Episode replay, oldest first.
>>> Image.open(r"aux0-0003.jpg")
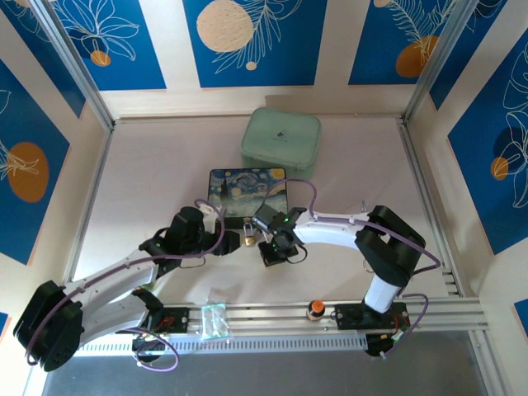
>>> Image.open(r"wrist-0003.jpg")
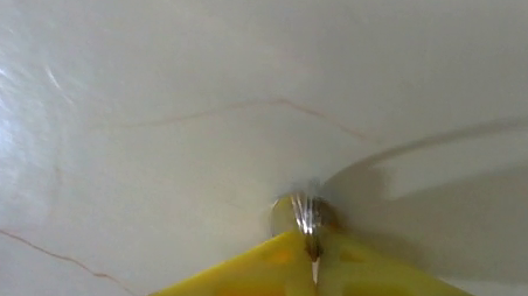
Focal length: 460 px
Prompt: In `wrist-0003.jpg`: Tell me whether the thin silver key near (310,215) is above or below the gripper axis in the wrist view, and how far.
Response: up: 0.9 cm

